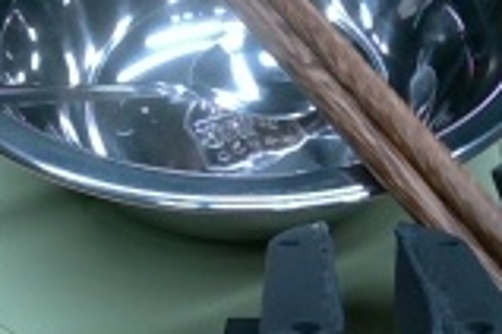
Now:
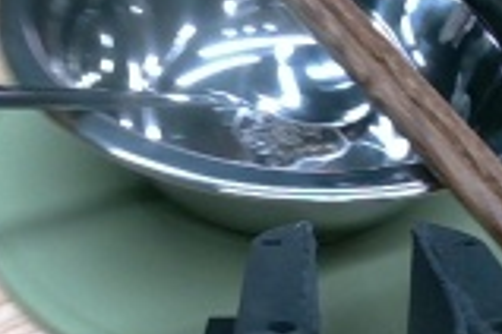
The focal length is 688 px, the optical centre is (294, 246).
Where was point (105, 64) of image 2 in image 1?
[35, 58]
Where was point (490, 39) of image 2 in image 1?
[453, 15]
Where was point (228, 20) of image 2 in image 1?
[173, 5]
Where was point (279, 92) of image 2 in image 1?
[231, 83]
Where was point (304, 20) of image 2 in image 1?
[239, 6]
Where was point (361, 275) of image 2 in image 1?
hidden
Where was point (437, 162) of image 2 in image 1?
[377, 163]
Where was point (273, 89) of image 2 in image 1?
[224, 80]
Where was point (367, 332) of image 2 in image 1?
out of view
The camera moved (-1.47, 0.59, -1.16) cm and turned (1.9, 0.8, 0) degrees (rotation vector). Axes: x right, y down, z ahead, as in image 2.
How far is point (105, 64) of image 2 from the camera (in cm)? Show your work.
In image 1: (35, 58)
Lens distortion: small
With the camera's turn undone = (35, 58) rotated by (-1.9, -0.8, 0) degrees = (26, 81)
Parallax in x = 26 - 105 = -79 px
Pixels from centre = 26 - 294 = -268 px
Depth = (focal length × move right - pixels from centre × move ahead) / parallax = (688 × (-1.47) - (-268) × (-1.16)) / (-79) = (-1011.36 - 310.88) / (-79) = -1322.24 / (-79) = 16.7 cm
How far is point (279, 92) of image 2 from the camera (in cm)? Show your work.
In image 1: (231, 83)
Lens distortion: small
With the camera's turn undone = (231, 83) rotated by (-1.9, -0.8, 0) degrees = (222, 107)
Parallax in x = 222 - 279 = -57 px
Pixels from centre = 222 - 294 = -72 px
Depth = (focal length × move right - pixels from centre × move ahead) / parallax = (688 × (-1.47) - (-72) × (-1.16)) / (-57) = (-1011.36 - 83.52) / (-57) = -1094.88 / (-57) = 19.2 cm
